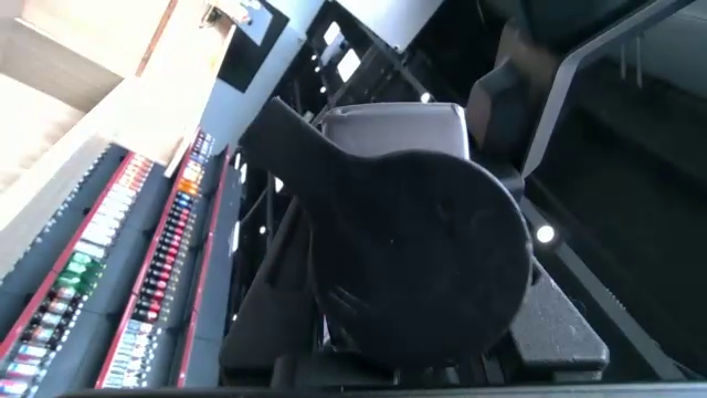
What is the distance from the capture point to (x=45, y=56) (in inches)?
33.64

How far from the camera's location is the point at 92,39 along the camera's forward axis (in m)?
0.871

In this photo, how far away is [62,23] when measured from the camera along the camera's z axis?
83.9 cm

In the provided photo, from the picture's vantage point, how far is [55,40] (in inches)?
33.09

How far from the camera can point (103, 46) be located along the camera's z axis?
88.6cm

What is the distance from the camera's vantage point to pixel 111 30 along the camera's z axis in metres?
0.873

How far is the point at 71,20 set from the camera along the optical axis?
841 millimetres

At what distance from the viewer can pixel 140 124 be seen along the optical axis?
101.4 cm

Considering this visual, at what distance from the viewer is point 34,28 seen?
0.821 m

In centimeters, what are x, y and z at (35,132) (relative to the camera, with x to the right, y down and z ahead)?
(-69.2, -14.5, 78.6)
